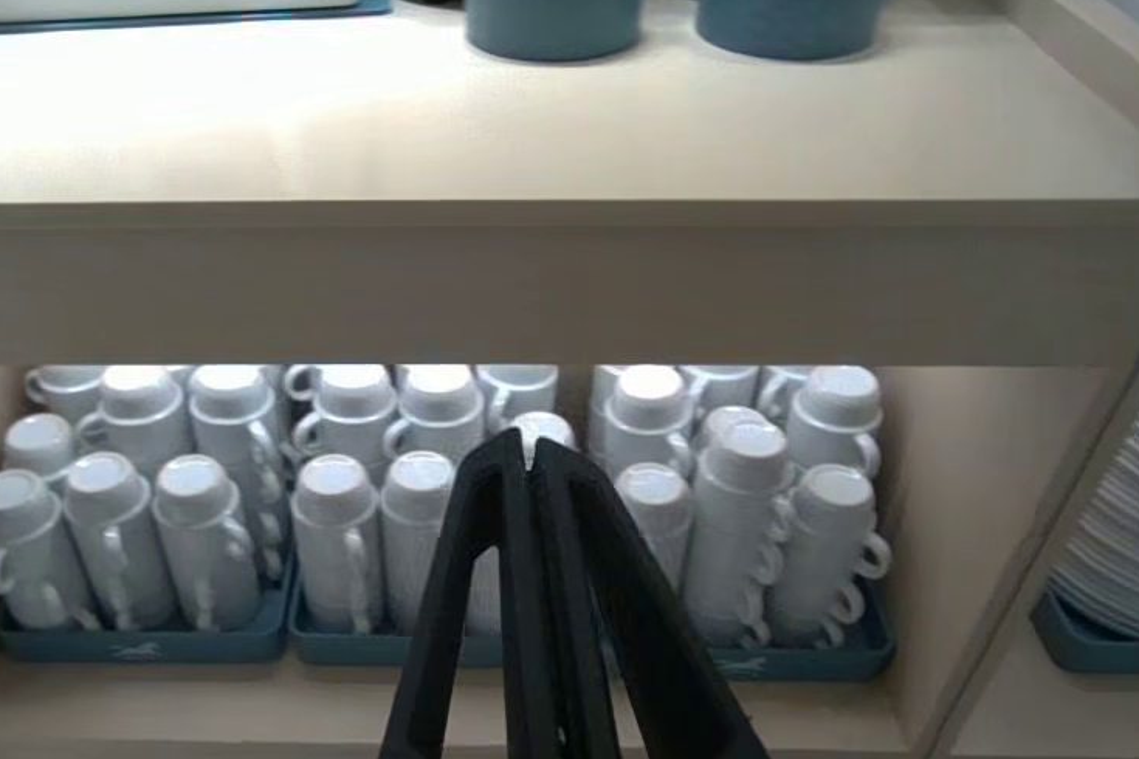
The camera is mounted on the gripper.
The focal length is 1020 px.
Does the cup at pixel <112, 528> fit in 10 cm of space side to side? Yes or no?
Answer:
Yes.
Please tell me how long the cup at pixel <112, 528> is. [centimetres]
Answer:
Roughly 16.4 cm at its longest.
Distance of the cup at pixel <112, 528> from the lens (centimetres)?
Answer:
I'd say 85.5 cm.
